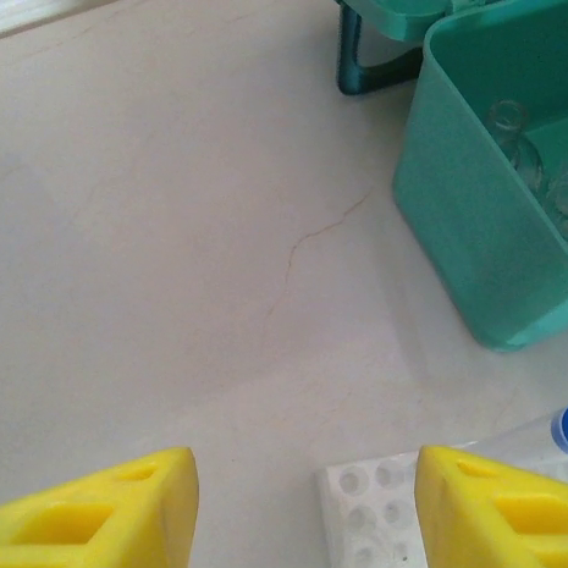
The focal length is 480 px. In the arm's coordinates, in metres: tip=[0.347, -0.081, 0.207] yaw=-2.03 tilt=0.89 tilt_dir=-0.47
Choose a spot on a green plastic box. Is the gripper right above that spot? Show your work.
Green plastic box: at (564, 58)
Going straight down, the gripper lands at: (304, 500)
Gap right in the picture ~ 0.170 m
Gap up in the picture ~ 0.255 m
Picture right, in the arm's axes = (cos(yaw), sin(yaw)) = (cos(-2.03), sin(-2.03)) = (-0.443, -0.896)
Picture up, in the arm's axes = (-sin(yaw), cos(yaw)) = (0.896, -0.443)
Move = gap right * picture right + gap up * picture up = 0.170 * (-0.443, -0.896) + 0.255 * (0.896, -0.443) = (0.153, -0.265) m
New position = tip + move = (0.347, -0.081) + (0.153, -0.265) = (0.500, -0.346) m
Length of the move = sqrt(0.153**2 + (-0.265)**2) = 0.306 m
Lined up (within 0.02 m)? 0.306 >= 0.02, so no
